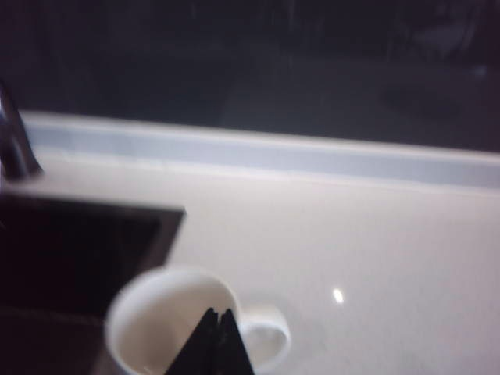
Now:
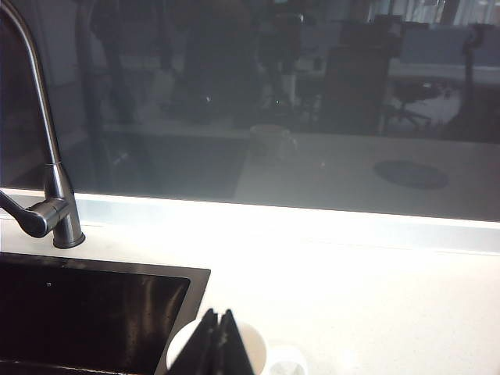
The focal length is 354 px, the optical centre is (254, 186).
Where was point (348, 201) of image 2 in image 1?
[349, 133]
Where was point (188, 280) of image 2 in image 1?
[159, 221]
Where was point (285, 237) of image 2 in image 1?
[274, 174]
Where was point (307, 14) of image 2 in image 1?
out of view
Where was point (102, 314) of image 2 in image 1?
[53, 259]
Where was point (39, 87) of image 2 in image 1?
out of view
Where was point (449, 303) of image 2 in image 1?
[459, 249]
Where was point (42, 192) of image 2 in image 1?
out of view
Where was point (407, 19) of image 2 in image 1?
out of view
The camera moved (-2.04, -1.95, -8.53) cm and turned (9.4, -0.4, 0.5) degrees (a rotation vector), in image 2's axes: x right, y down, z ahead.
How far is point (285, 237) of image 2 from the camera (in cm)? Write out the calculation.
Same point in image 1: (274, 174)
Lens distortion: small
With the camera's turn undone = (274, 174) rotated by (-9.4, 0.4, -0.5) degrees = (277, 232)
Disparity in x = 277 − 285 = -8 px, too small to triangulate
Estimated depth ≈ 63.0 cm
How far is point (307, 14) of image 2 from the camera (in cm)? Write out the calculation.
Same point in image 1: out of view, so can't triangulate
Estimated depth ≈ 50.1 cm
